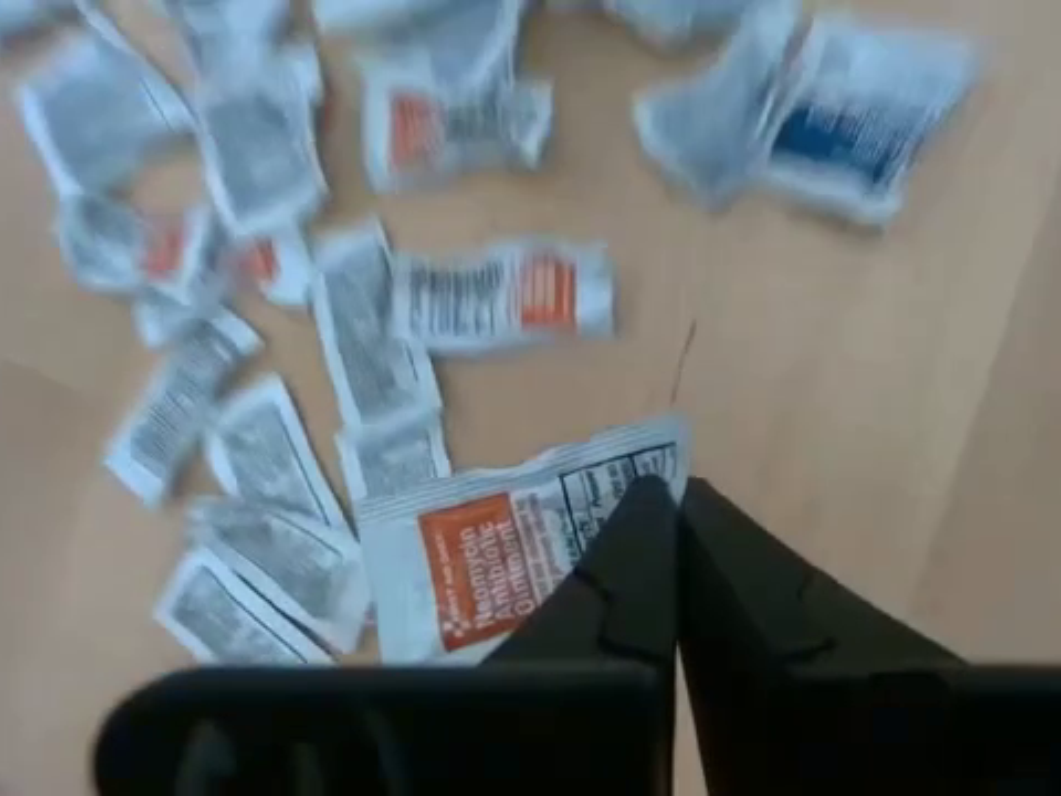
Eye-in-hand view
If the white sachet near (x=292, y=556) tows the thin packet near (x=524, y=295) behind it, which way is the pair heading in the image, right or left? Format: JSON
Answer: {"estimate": "left"}
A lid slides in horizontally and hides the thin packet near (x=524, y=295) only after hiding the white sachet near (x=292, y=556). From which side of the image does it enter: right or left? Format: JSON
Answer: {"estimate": "left"}
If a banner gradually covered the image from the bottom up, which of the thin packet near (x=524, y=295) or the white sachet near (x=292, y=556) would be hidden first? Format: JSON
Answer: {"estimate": "the white sachet"}
